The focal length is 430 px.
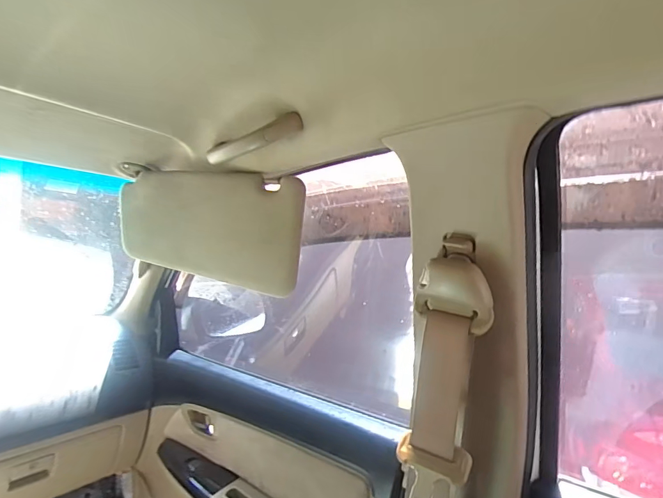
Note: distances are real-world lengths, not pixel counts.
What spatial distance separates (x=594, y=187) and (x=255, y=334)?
1.111 m

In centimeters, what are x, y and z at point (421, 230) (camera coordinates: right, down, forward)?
(9.7, -2.0, 46.4)

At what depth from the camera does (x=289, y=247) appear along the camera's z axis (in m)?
0.558

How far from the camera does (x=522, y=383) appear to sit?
45.1 cm

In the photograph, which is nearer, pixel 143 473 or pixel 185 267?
pixel 185 267

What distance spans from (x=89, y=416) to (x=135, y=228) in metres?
0.569

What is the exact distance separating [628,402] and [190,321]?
1312 mm

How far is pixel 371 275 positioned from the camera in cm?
174.2

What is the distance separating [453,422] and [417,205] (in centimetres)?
22.4

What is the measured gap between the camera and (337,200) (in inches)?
24.95

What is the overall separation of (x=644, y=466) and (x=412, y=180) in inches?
50.32

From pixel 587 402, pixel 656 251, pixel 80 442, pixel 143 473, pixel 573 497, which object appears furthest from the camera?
pixel 656 251

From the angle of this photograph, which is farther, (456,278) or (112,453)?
(112,453)

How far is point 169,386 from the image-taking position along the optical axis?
1.035 m

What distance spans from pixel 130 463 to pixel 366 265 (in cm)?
103.5

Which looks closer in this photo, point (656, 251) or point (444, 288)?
point (444, 288)

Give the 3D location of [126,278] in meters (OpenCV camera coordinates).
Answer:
(-0.554, 0.080, 1.152)

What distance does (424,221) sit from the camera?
1.511 feet

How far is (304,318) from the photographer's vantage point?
1480 millimetres

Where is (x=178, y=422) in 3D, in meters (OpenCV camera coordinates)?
(-0.379, 0.428, 1.048)

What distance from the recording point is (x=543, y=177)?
0.427 m

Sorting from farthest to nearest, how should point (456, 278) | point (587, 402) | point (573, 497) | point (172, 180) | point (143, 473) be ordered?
point (587, 402), point (143, 473), point (172, 180), point (573, 497), point (456, 278)

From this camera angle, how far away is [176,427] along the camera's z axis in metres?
1.049
